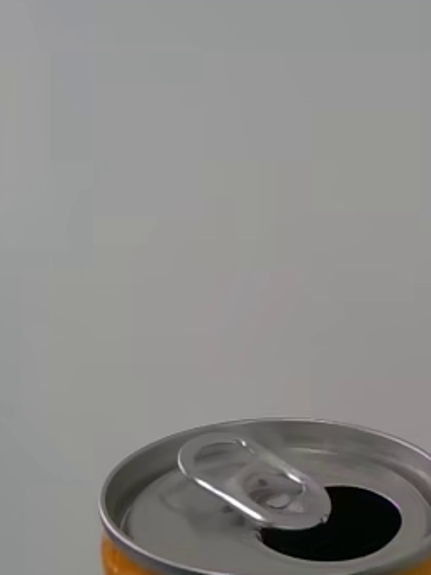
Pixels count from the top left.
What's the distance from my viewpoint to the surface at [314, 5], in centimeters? Estimated at 22.8 centimeters.
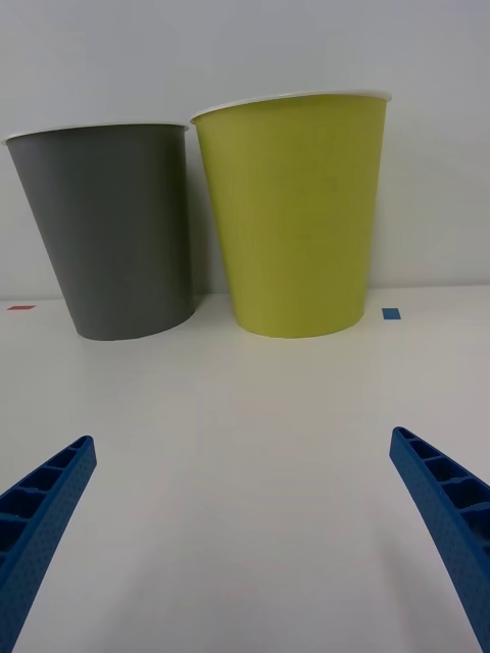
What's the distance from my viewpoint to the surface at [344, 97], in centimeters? Estimated at 33.5 centimeters.
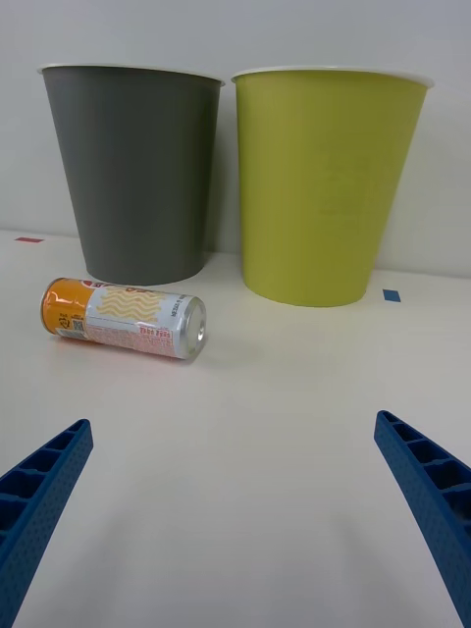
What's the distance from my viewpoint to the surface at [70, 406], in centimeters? Estimated at 26.7 centimeters.
